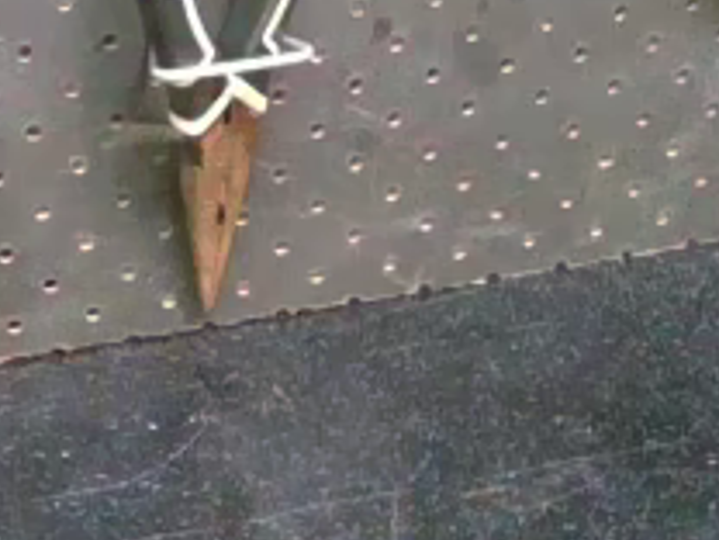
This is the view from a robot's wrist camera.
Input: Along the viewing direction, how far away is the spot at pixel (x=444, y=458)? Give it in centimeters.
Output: roughly 33.9 cm
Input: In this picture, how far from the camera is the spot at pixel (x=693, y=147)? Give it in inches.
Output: roughly 16.8 in
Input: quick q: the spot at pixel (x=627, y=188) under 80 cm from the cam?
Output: yes
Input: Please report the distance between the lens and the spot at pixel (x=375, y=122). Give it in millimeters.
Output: roughly 373 mm
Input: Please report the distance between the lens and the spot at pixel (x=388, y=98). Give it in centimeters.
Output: roughly 37.1 cm
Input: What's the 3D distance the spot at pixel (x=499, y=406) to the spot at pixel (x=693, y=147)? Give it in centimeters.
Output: roughly 12.7 cm
